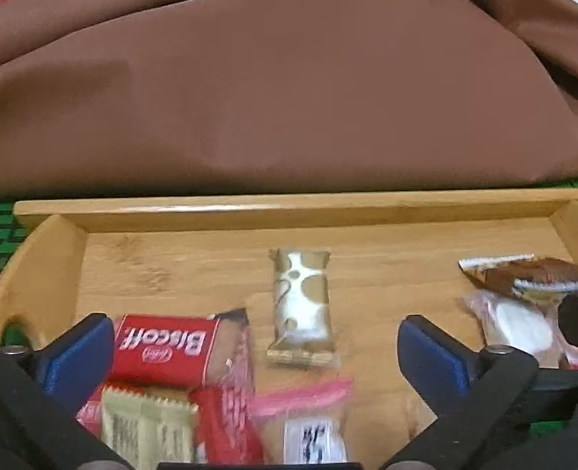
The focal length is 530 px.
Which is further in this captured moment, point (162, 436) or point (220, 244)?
point (220, 244)

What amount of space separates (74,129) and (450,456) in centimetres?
28.6

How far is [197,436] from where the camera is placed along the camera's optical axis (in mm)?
199

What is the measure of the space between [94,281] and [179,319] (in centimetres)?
6.3

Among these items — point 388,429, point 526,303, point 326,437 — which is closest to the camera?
point 326,437

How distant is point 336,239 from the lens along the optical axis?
0.982ft

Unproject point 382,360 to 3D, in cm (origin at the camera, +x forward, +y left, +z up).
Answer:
(24.6, -4.5, -6.0)

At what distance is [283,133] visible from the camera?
32.1 centimetres

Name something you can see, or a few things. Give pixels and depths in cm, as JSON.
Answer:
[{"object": "brown cloth", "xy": [228, 75], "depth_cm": 32.4}]

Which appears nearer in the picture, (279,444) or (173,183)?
(279,444)

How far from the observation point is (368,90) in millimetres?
349

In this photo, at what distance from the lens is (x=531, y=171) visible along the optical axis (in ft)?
1.141

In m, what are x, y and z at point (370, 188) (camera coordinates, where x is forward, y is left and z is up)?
(0.326, -0.051, 0.029)

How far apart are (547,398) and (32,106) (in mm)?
302

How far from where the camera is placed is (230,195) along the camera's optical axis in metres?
0.293

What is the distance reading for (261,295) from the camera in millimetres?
268

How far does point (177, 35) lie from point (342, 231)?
0.532ft

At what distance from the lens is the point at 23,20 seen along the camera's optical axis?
0.305m
